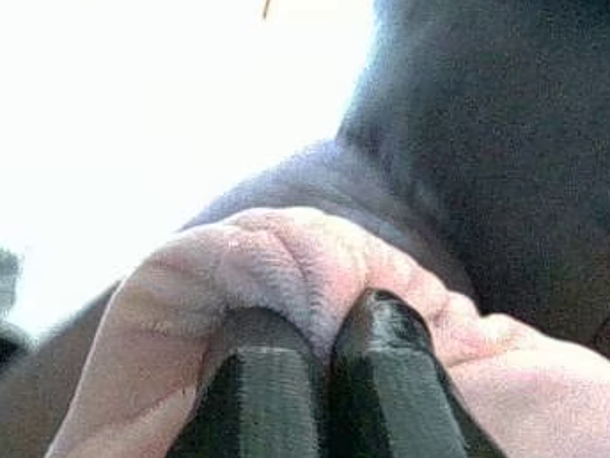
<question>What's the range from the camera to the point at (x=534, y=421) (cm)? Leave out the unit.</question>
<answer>10.5</answer>
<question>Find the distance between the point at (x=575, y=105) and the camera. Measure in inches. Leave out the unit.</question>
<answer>23.4</answer>
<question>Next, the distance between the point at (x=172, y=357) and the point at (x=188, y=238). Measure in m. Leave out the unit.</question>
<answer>0.019</answer>
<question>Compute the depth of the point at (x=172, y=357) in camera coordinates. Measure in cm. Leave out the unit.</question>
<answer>10.4</answer>
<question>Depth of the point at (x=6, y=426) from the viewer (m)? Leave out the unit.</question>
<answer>0.325</answer>
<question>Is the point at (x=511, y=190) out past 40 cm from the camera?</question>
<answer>yep</answer>
